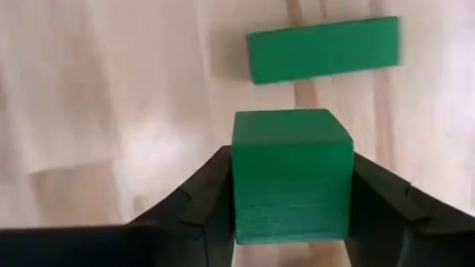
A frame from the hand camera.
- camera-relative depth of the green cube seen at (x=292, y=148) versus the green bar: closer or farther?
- closer
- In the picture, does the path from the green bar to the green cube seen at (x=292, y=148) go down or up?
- down
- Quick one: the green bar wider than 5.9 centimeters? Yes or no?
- no
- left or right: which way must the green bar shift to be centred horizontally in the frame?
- left
